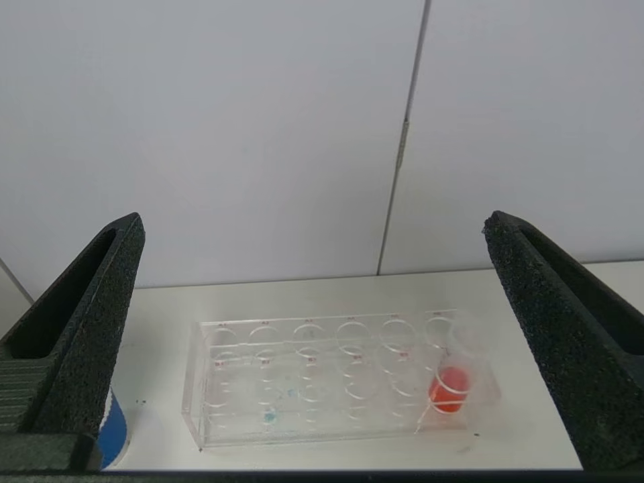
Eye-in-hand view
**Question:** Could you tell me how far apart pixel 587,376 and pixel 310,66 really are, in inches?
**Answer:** 11.1in

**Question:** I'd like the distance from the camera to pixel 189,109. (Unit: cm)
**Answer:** 32.9cm

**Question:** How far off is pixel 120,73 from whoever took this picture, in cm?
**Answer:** 30.1cm

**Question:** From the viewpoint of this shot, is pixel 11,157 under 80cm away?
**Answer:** yep

